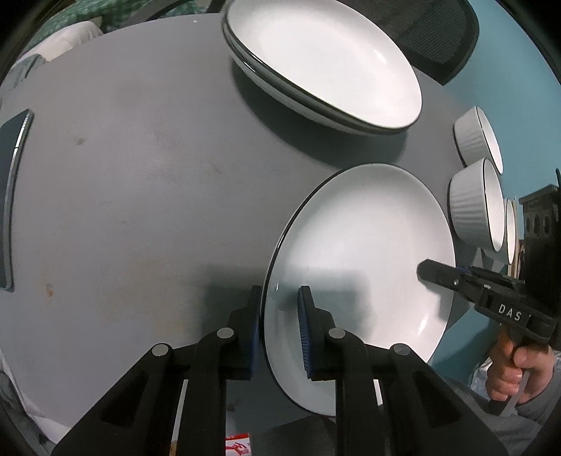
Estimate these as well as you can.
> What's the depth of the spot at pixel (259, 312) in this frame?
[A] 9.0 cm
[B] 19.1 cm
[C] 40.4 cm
[A] 9.0 cm
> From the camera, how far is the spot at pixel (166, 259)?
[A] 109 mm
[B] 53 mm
[A] 109 mm
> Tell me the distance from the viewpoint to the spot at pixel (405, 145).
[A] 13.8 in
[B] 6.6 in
[B] 6.6 in
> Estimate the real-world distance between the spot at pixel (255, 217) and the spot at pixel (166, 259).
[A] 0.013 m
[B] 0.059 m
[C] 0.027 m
[B] 0.059 m
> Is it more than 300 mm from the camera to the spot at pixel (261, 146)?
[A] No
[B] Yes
[A] No
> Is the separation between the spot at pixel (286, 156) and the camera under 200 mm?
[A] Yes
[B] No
[A] Yes
